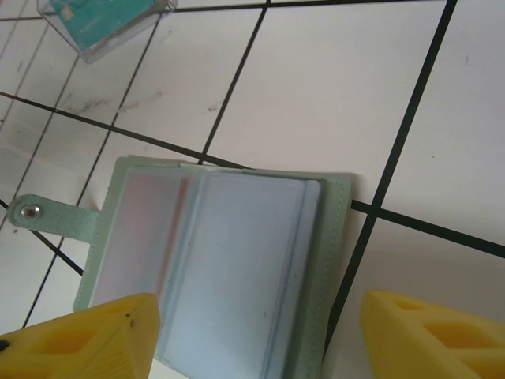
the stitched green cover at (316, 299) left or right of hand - Right
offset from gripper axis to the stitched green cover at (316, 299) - Right: 2.4 cm / down: 2.1 cm
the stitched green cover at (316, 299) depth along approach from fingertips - 2.4 cm
